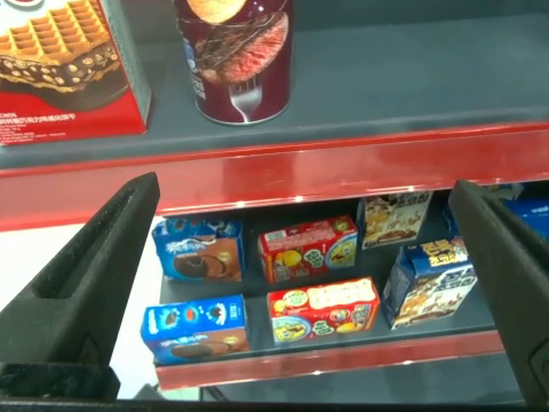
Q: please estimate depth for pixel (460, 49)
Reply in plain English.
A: Relative to the camera, pixel (460, 49) sits at a depth of 280 millimeters.
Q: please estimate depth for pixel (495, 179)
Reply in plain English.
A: Relative to the camera, pixel (495, 179) sits at a depth of 234 millimeters.
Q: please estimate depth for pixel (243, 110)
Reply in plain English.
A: Relative to the camera, pixel (243, 110) sits at a depth of 215 millimeters.
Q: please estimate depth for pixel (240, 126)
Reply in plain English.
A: Relative to the camera, pixel (240, 126) sits at a depth of 222 millimeters.
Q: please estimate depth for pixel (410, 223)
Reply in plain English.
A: Relative to the camera, pixel (410, 223) sits at a depth of 563 millimeters.
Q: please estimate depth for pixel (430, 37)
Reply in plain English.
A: Relative to the camera, pixel (430, 37) sits at a depth of 292 millimeters.
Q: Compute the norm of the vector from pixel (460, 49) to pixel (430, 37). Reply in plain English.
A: Going straight from pixel (460, 49) to pixel (430, 37) covers 26 millimeters.
